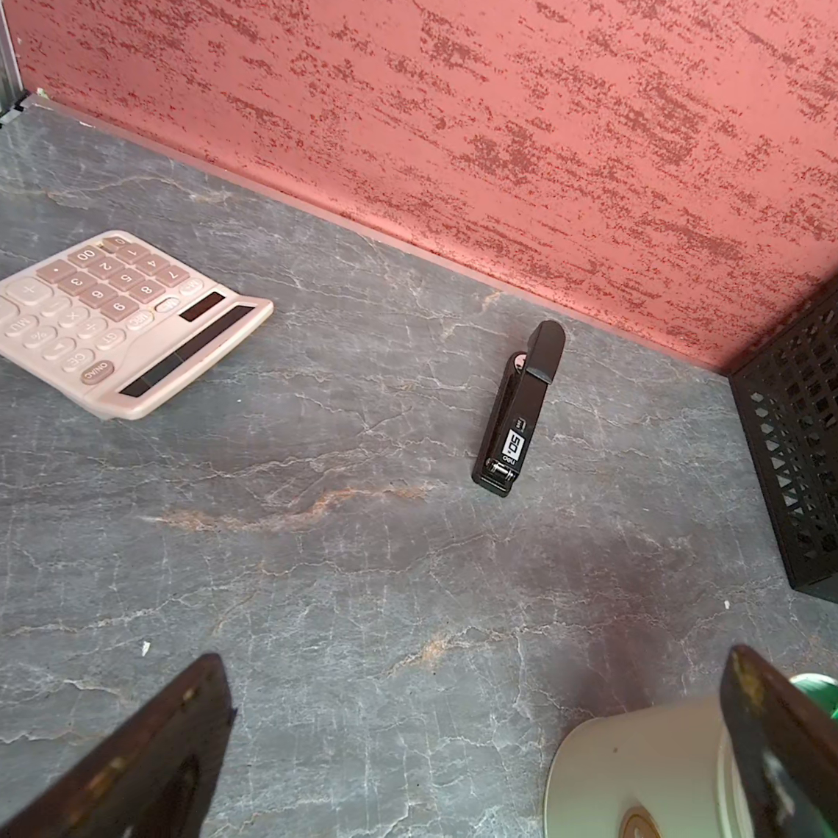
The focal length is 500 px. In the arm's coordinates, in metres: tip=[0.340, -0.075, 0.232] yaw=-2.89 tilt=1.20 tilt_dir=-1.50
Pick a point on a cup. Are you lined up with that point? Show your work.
Cup: at (637, 758)
Where the gripper would land if lowered straight down: (297, 774)
Error right in the picture: about 0.142 m
Error up in the picture: about 0.003 m
Picture right, in the arm's axes = (cos(yaw), sin(yaw)) = (cos(-2.89), sin(-2.89)) = (-0.969, -0.249)
Picture up, in the arm's axes = (-sin(yaw), cos(yaw)) = (0.249, -0.969)
Move = error right * picture right + error up * picture up = 0.142 * (-0.969, -0.249) + 0.003 * (0.249, -0.969) = (-0.137, -0.038) m
New position = tip + move = (0.340, -0.075) + (-0.137, -0.038) = (0.203, -0.113) m
Distance to move = sqrt((-0.137)^2 + (-0.038)^2) = 0.142 m
Lined up (within 0.02 m)? 0.142 >= 0.02, so no
